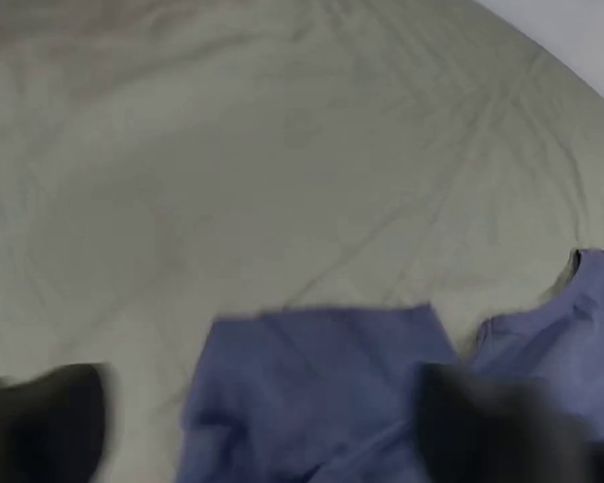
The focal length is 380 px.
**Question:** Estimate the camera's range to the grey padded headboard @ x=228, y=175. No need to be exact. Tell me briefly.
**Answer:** I can't answer that: there isn't a grey padded headboard in the photo.

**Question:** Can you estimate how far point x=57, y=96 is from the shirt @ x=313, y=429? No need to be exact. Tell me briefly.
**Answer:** I get 28 centimeters.

